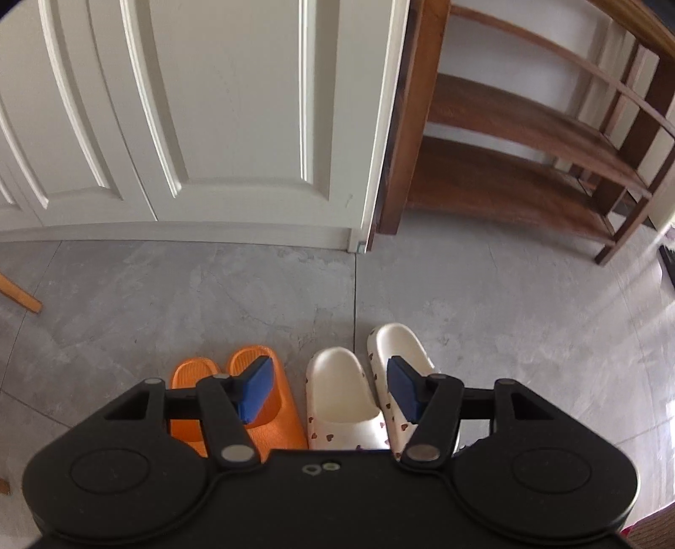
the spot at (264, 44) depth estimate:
26.6 cm
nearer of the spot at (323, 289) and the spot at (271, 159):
The spot at (271, 159)
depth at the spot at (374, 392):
45.9 cm
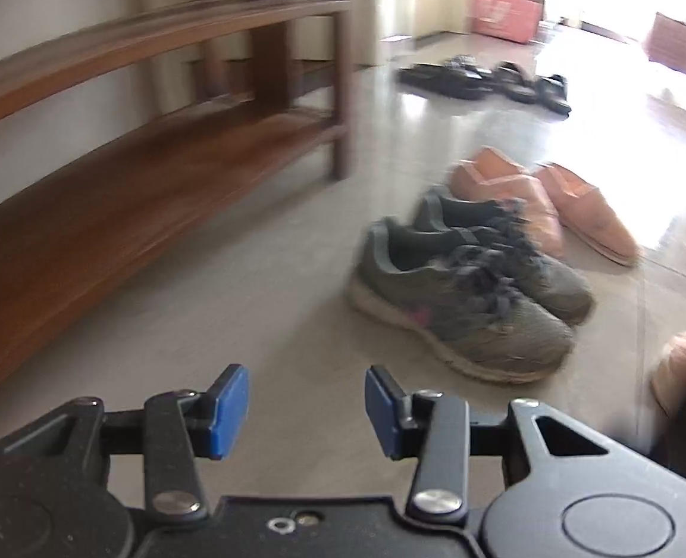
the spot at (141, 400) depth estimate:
37.2 cm
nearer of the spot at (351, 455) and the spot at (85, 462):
The spot at (85, 462)
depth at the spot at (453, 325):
39.8 cm
